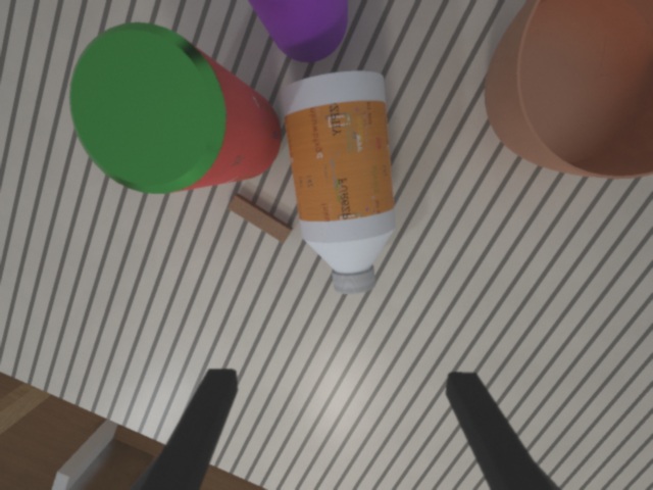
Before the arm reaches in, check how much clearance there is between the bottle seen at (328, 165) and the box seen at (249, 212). 1.8 centimeters
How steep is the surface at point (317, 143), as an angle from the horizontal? 19°
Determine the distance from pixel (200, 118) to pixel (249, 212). 12.7 centimeters
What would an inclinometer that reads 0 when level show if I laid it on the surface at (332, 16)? 90°
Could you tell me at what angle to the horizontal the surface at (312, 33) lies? 90°
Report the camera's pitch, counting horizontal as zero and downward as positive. 75°
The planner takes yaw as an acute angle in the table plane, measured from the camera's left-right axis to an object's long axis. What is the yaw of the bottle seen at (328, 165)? 83°
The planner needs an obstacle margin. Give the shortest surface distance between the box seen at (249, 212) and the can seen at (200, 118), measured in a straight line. 1.1 centimeters
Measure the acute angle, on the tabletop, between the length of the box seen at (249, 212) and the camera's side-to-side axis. 32°
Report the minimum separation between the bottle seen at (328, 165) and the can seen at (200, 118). 0.9 centimeters
